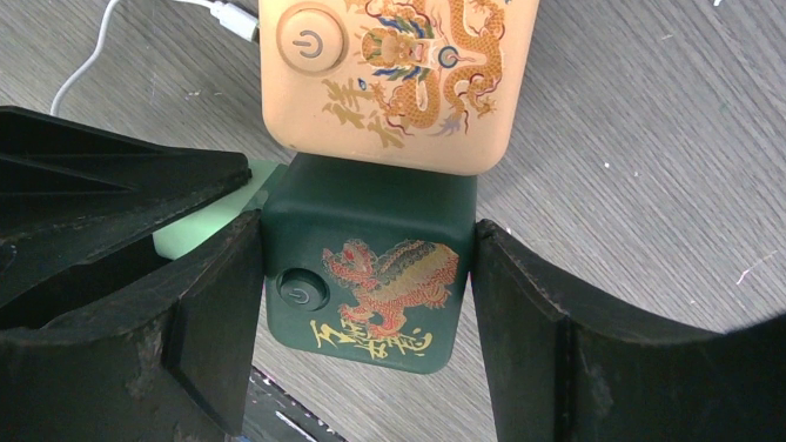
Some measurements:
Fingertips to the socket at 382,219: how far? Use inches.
0.9

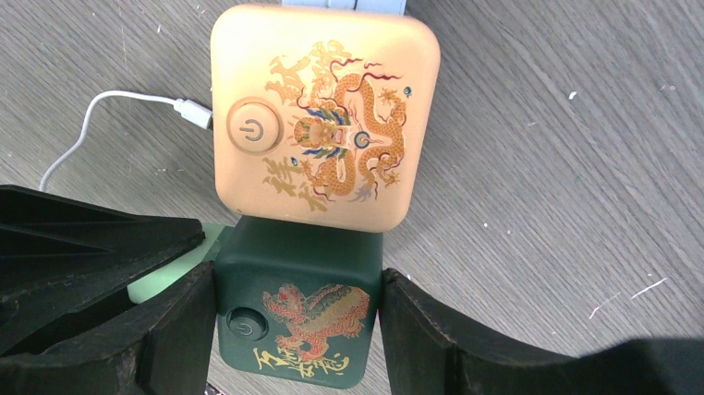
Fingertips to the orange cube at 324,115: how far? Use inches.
2.7

